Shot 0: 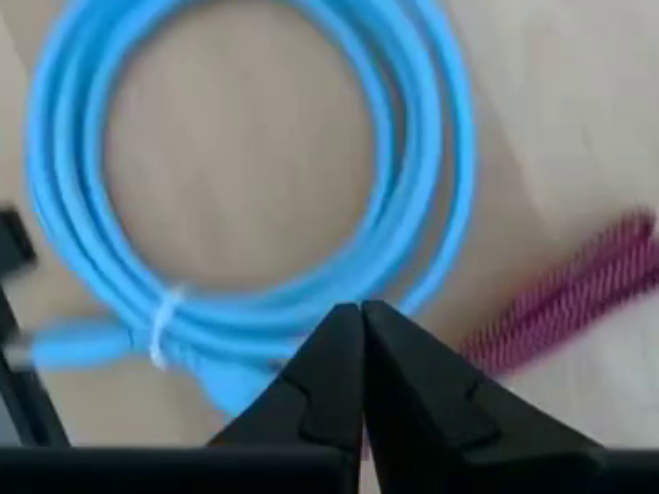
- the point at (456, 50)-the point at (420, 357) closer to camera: The point at (420, 357)
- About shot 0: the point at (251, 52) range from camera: 19.7 centimetres
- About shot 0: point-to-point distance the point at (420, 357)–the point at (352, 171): 12.5 centimetres
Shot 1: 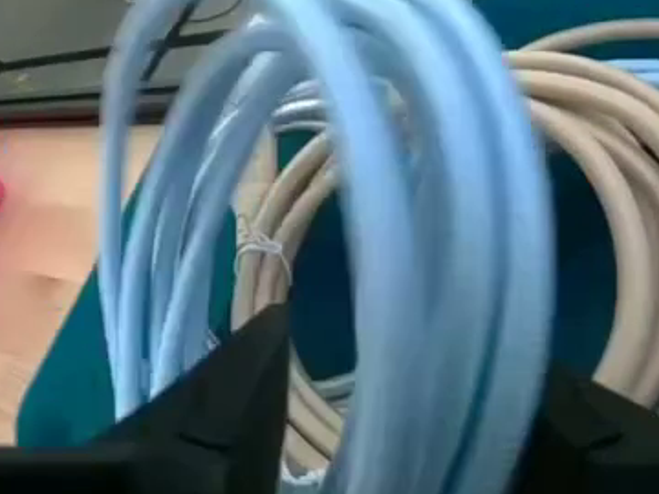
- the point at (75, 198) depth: 37.1 centimetres
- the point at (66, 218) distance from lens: 36.3 centimetres
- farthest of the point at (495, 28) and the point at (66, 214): The point at (66, 214)
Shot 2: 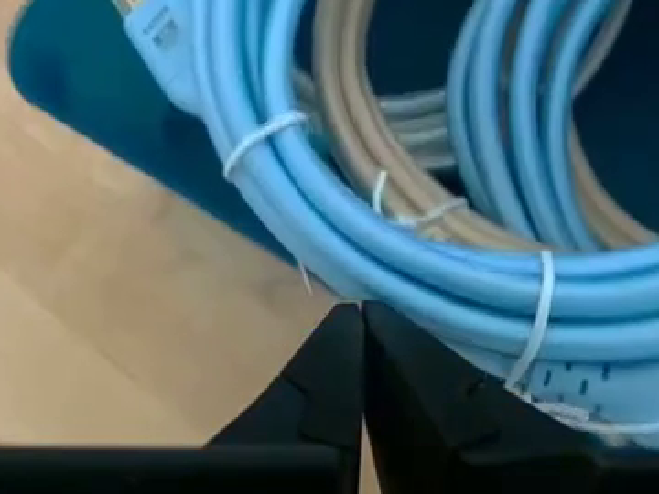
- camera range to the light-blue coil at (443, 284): 11.5 centimetres
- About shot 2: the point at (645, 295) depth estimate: 11.1 centimetres
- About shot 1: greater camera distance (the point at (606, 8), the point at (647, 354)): The point at (606, 8)
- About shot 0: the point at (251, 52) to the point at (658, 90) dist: 12.9 centimetres
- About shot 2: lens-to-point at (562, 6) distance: 13.9 centimetres
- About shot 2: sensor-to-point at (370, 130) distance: 13.3 centimetres
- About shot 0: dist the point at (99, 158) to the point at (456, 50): 12.7 centimetres
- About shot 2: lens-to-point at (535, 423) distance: 6.4 centimetres
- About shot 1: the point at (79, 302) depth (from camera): 21.0 centimetres
